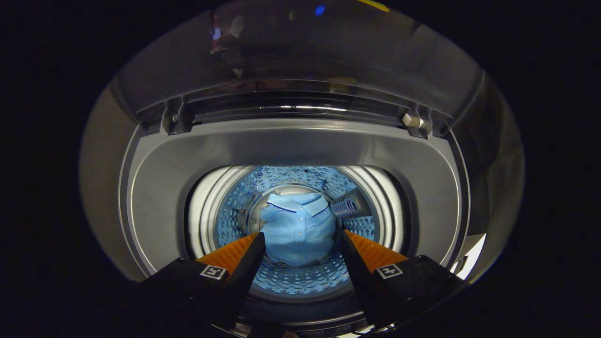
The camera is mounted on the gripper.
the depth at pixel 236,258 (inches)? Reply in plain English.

The camera sees pixel 236,258 at a depth of 4 in.

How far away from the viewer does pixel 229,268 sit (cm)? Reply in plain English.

The camera is separated from pixel 229,268 by 7 cm.

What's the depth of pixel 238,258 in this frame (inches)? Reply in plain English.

Along the camera's viewing axis, pixel 238,258 is 4 in out.

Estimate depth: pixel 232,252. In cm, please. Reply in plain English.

Looking through the camera, pixel 232,252 is about 10 cm away.

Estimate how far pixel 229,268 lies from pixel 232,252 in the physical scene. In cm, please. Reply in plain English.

The estimated distance from pixel 229,268 to pixel 232,252 is 3 cm.

